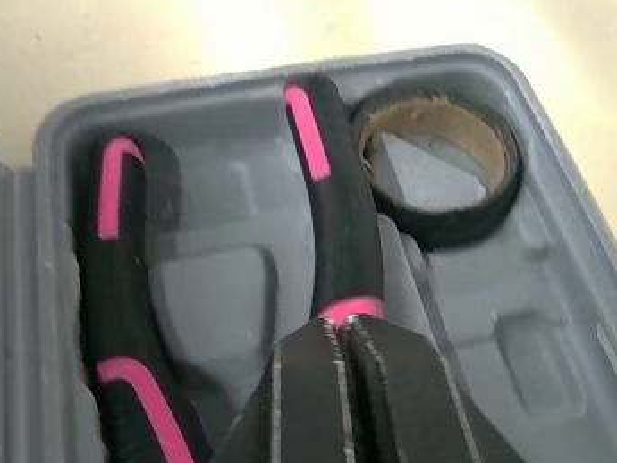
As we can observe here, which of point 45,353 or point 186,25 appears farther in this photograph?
point 186,25

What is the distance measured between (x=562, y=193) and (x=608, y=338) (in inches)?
1.32

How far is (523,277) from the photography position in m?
0.147

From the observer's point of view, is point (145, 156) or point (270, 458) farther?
point (145, 156)

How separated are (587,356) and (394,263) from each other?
0.137 ft

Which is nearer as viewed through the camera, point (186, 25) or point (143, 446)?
point (143, 446)

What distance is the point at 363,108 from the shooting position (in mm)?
168

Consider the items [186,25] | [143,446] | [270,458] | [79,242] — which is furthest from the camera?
[186,25]

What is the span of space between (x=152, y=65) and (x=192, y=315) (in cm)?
8.5

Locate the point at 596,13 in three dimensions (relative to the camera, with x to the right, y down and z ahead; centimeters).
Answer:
(8.3, -6.3, 21.4)

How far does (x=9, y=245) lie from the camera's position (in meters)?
0.141

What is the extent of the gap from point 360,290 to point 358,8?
0.112 metres

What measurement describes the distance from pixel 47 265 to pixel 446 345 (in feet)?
0.268

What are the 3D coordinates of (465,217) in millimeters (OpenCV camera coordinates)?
(33, -3, 151)

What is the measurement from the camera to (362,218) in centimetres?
13.8

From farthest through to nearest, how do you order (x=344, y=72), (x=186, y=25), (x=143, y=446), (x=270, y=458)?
(x=186, y=25) > (x=344, y=72) > (x=143, y=446) > (x=270, y=458)

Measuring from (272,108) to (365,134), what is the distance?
2.3 cm

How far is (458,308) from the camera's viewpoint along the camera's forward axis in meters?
0.143

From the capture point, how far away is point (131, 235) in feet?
0.476

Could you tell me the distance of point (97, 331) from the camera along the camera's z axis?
5.22 inches

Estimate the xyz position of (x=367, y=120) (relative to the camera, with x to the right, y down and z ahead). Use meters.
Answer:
(0.013, -0.025, 0.165)

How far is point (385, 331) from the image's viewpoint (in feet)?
0.263

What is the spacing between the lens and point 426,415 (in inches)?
2.63
